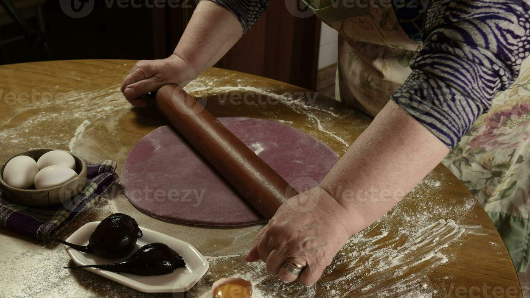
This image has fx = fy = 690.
Question: Does the gap between the lens and the wooden rolling pin exceed 62 centimeters?
Answer: yes

Question: Determine whether the cooked beet at 146,261 is positioned farther from the camera than the rolled out dough.
Answer: no

Question: Determine the distance from the wooden rolling pin at 224,151 to the white ceramic dish at 143,281. Give it in centimeters. Digits only.
Answer: 29.4

